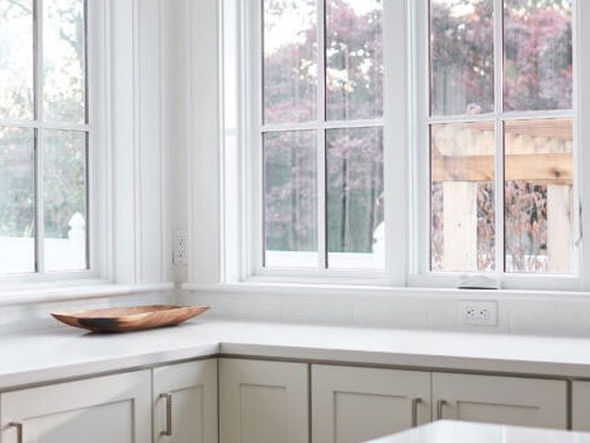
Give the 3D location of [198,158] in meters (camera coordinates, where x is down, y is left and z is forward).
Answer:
(-0.25, 0.38, 4.67)

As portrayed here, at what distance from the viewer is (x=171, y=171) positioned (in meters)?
4.72

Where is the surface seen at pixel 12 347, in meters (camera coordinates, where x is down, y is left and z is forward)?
(0.39, 0.87, 3.62)

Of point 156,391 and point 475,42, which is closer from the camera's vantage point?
point 156,391

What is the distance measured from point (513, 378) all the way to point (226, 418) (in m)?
0.95

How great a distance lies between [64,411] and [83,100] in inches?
65.2

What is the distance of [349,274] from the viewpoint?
177 inches

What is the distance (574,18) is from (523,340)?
113 cm

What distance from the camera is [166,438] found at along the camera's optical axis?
3593 mm

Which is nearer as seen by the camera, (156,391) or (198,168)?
(156,391)

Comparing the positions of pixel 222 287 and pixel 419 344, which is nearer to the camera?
pixel 419 344

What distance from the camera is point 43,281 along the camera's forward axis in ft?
14.2

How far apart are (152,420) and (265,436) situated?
1.23 feet

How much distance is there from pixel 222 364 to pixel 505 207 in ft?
3.87

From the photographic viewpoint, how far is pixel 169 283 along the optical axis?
15.3 feet

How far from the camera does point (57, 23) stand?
443cm

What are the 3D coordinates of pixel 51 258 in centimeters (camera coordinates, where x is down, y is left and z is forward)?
(14, 90, 437)

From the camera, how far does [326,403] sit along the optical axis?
3.59 meters

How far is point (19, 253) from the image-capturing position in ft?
13.9

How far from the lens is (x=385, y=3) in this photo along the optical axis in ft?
14.4

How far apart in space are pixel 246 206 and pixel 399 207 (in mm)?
677
